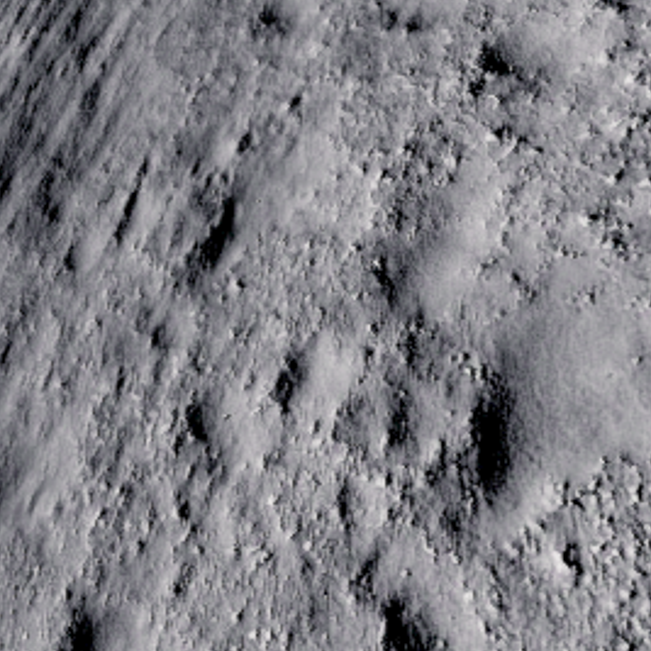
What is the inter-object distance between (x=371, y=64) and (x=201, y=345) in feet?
11.2

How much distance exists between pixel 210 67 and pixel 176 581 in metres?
6.96

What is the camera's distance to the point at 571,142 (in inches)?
246

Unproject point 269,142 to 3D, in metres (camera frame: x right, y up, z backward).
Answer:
(-0.69, 2.03, -8.67)

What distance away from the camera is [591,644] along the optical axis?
4.44 metres

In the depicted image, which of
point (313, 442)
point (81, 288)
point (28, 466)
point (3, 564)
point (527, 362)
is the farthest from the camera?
point (81, 288)

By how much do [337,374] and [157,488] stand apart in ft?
6.63

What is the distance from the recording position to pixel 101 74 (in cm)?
1260

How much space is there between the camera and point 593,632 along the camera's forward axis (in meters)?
4.46

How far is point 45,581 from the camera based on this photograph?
7161mm

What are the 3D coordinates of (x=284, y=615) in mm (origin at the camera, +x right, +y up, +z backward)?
(-340, -2053, -5561)

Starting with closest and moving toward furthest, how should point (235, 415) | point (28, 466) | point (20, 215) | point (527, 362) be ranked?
point (527, 362), point (235, 415), point (28, 466), point (20, 215)

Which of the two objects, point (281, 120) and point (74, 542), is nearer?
point (74, 542)

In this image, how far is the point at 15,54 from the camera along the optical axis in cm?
1587

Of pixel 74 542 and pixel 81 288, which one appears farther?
pixel 81 288

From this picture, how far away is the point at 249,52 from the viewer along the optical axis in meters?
9.98

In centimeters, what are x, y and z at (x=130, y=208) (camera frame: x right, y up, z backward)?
(-257, 151, -977)

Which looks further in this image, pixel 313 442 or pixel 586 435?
pixel 313 442

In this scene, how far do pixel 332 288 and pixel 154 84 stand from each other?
19.4 feet

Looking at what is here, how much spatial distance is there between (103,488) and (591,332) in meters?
4.58

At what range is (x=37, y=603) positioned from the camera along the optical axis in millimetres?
7066

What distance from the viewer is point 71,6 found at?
15352 mm

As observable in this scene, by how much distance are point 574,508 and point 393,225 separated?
2.92 meters
